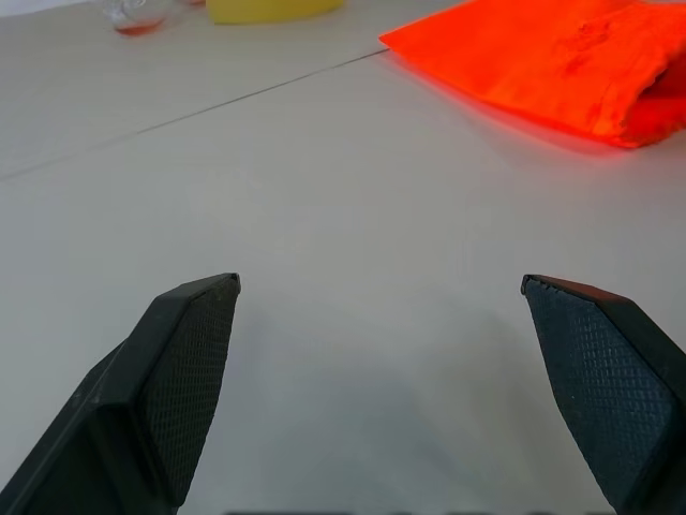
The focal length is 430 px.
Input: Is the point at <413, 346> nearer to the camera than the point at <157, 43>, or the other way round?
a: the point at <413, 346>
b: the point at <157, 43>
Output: a
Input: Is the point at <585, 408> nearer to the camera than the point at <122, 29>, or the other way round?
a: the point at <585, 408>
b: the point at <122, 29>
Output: a
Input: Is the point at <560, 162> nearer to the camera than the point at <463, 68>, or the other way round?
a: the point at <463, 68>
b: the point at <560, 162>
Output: b
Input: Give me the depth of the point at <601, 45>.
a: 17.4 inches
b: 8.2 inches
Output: b
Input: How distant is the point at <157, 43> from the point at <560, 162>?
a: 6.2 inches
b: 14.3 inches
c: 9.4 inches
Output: b
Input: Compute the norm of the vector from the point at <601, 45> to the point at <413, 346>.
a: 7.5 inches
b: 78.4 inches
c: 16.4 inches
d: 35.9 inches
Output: a
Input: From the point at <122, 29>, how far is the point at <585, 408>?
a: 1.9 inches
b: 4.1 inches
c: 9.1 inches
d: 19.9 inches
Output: d
